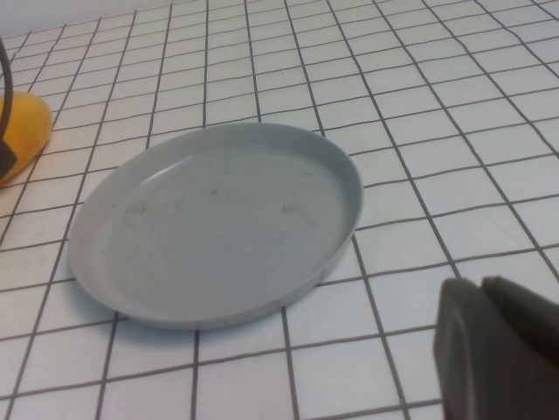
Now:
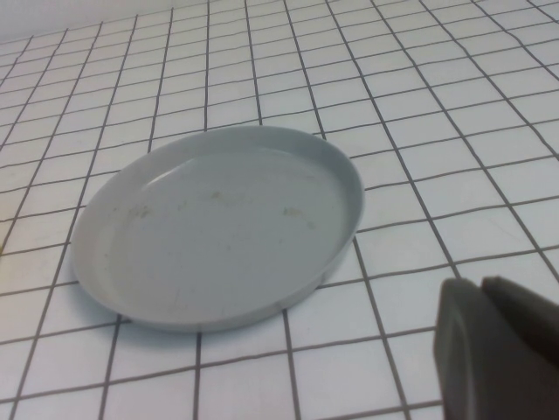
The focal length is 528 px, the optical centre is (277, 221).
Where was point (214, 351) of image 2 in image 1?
[212, 349]
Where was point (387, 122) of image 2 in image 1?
[386, 120]
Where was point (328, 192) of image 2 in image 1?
[327, 190]
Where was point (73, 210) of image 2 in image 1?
[71, 207]
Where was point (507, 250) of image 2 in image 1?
[507, 249]
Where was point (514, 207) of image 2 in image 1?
[514, 206]
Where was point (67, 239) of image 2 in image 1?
[64, 236]
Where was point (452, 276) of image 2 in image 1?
[452, 275]
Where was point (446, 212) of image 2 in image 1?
[446, 210]
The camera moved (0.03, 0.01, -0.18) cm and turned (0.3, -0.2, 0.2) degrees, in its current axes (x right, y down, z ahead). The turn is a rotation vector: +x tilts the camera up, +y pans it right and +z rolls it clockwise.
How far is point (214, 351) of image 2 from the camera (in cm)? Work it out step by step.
Same point in image 1: (212, 349)
Lens distortion: small
Without the rotation = (212, 349) rotated by (-0.3, 0.2, -0.2) degrees = (214, 352)
Parallax in y = 352 - 351 = 1 px, too small to triangulate
Estimated depth: about 29.5 cm
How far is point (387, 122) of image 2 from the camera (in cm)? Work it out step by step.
Same point in image 1: (386, 120)
Lens distortion: small
Without the rotation = (386, 120) rotated by (-0.3, 0.2, -0.2) degrees = (387, 122)
Parallax in x = 387 - 387 = 0 px, too small to triangulate
Estimated depth: about 44.2 cm
